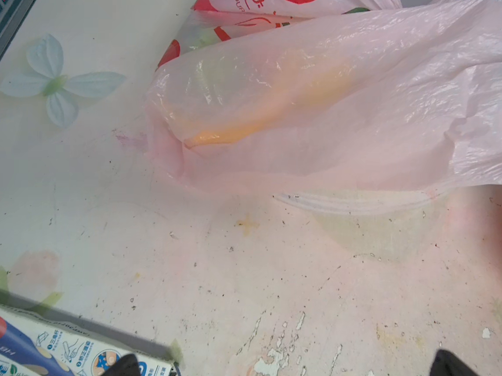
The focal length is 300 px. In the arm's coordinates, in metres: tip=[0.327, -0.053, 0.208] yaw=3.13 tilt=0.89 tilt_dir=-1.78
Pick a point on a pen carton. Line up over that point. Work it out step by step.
Pen carton: pixel (24, 349)
Spot straight below the gripper: (235, 334)
Error right in the image ≈ -0.164 m
Error up in the image ≈ -0.009 m
Image right, in the arm's axes = (cos(yaw), sin(yaw)) = (cos(3.13), sin(3.13)) = (-1.000, 0.012)
Image up, in the arm's axes = (-sin(yaw), cos(yaw)) = (-0.012, -1.000)
Move = error right × image right + error up × image up = -0.164 × (-1.000, 0.012) + (-0.009) × (-0.012, -1.000) = (0.164, 0.007) m
Target = tip + move = (0.327, -0.053) + (0.164, 0.007) = (0.491, -0.046) m
Length of the move = √(0.164² + 0.007²) = 0.164 m
Lined up to begin with (within 0.02 m)? 0.164 ≥ 0.02, so no
